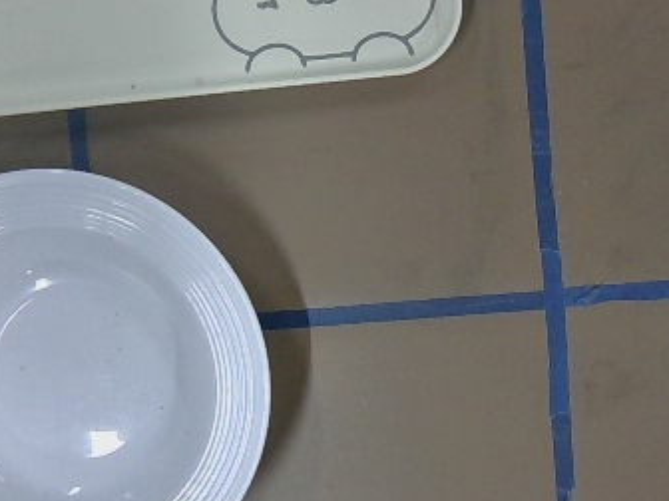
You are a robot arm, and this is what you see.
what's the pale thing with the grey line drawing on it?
it looks like a cream-coloured tray with rounded corners.
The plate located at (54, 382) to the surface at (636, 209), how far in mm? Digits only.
323
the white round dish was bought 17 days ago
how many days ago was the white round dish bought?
17 days ago
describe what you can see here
a shiny white round dish with a ridged rim sits at the lower left, and part of a pale tray with a grey cartoon drawing is at the top. they're on a brown surface marked with crossing strips of blue tape.
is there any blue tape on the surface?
yes, there is
